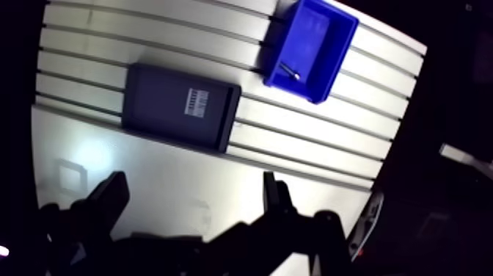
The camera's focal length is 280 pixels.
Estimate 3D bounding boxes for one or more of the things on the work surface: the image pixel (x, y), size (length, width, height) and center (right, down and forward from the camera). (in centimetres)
dark gray plastic box: [180, 108]; [20.9, 13.6, 2.6]; [-12.7, -5.3, 50.6] cm

